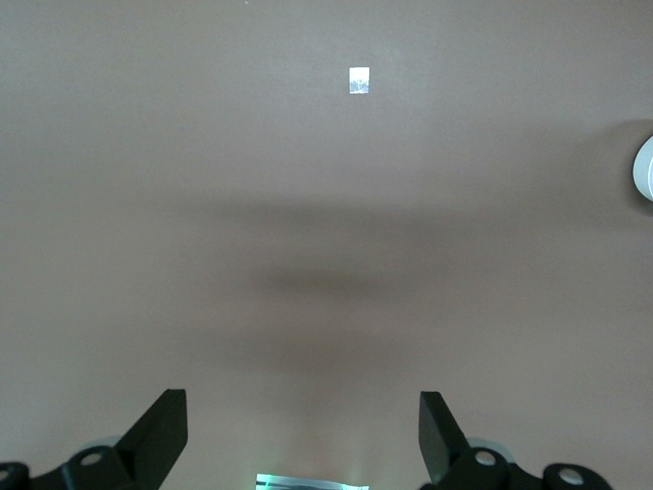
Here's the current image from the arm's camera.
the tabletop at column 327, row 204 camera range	54cm
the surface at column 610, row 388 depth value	60cm
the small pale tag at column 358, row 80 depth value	49cm
